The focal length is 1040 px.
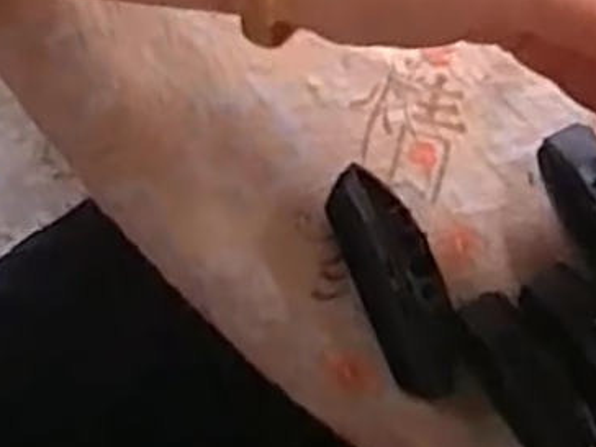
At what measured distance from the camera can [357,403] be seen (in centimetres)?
32.0

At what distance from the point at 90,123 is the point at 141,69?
24 millimetres

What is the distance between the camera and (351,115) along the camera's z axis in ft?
1.090

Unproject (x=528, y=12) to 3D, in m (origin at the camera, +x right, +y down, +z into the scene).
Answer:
(0.052, -0.048, 0.233)

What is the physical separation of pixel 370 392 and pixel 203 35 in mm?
126

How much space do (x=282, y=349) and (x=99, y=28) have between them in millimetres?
120

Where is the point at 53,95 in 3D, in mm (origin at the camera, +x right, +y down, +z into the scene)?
(-78, -41, 333)

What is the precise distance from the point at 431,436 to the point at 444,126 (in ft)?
0.319

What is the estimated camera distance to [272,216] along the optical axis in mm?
326

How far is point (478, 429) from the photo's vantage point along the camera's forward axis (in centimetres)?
30.9

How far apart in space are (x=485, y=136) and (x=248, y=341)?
0.100 metres

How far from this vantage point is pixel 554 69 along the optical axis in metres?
0.276

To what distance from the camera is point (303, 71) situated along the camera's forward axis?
33.5 centimetres

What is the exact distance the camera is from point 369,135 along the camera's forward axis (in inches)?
13.03

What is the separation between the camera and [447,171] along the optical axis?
0.329 metres

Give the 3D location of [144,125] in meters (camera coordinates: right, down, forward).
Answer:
(-0.049, -0.031, 0.329)

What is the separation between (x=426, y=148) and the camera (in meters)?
0.330

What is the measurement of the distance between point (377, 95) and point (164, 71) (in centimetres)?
6.9
